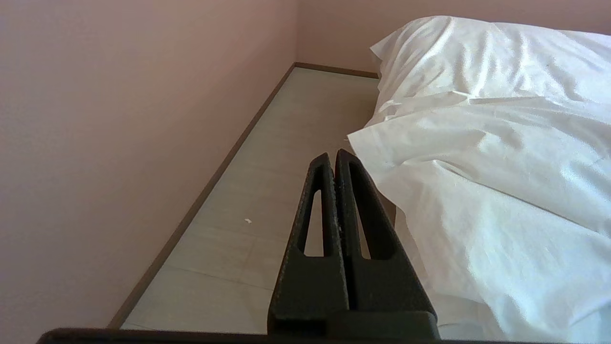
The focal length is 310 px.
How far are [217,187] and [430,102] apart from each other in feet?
3.075

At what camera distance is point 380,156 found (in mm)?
533

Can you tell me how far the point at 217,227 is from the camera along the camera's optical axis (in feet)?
3.846

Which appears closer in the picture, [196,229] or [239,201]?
[196,229]

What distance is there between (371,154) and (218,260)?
738 millimetres

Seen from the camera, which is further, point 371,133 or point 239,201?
point 239,201

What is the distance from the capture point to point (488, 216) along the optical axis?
0.403 metres

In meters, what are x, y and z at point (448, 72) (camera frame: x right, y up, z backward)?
(0.411, 0.301, -0.896)

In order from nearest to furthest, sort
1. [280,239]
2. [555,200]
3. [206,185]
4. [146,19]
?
[555,200] < [146,19] < [280,239] < [206,185]

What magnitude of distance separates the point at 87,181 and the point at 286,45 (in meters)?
1.680

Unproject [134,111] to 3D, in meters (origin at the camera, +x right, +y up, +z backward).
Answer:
(-0.438, 0.166, -0.793)

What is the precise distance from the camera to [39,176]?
577 mm

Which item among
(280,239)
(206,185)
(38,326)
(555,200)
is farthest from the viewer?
(206,185)

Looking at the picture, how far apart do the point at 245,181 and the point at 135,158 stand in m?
0.584

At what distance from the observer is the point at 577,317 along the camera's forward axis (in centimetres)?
33.4

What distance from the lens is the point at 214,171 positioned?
52.22 inches

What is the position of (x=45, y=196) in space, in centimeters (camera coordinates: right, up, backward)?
(-50.2, -3.7, -59.7)

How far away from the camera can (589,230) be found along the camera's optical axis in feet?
1.223

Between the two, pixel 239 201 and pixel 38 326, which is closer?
pixel 38 326

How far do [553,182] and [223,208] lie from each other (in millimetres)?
1077

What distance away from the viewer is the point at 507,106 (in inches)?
19.89

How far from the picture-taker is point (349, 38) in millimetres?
2274

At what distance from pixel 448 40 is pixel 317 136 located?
0.768 m
